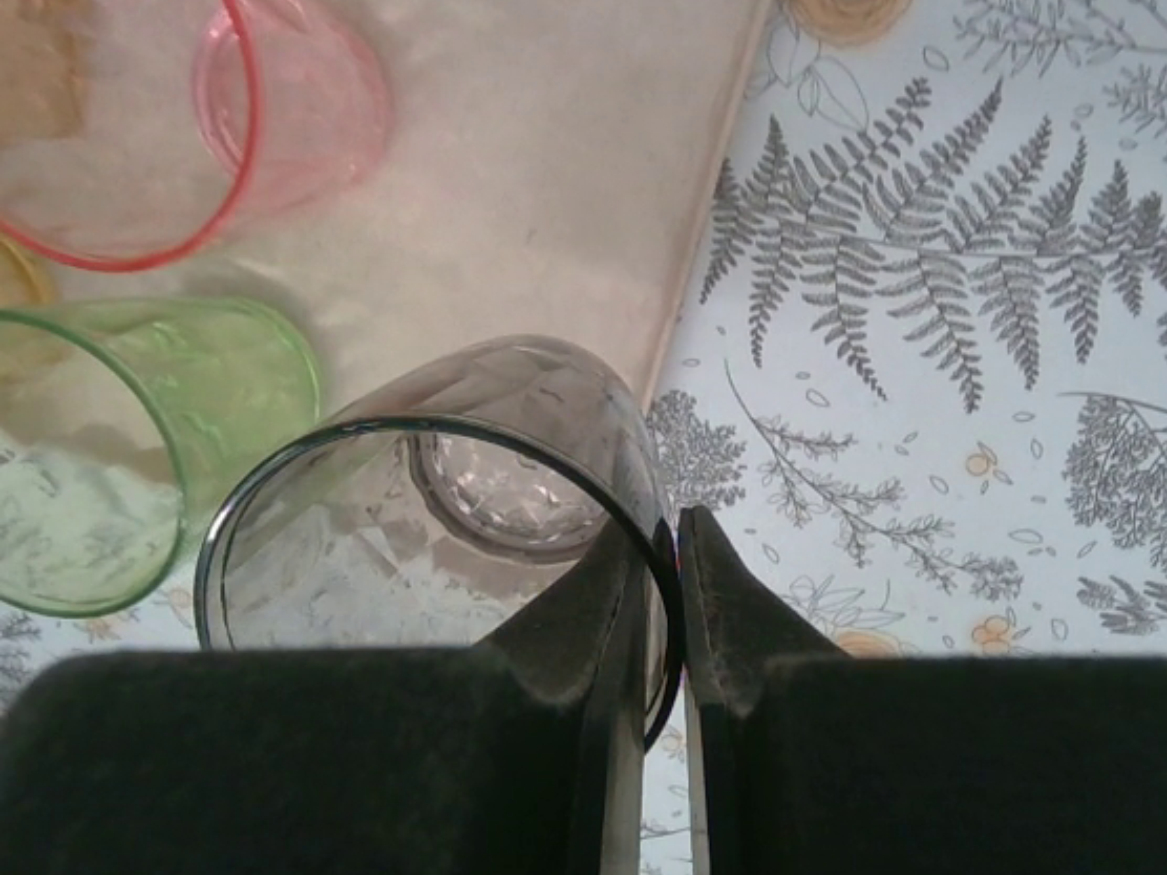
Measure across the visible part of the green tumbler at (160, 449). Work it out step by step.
Physical span ≈ 7.8 cm
Endpoints: (160, 301), (160, 580)
Apparent span = 580 - 301 = 279 px
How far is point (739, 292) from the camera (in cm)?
26.9
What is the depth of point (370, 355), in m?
0.285
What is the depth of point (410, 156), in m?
0.263
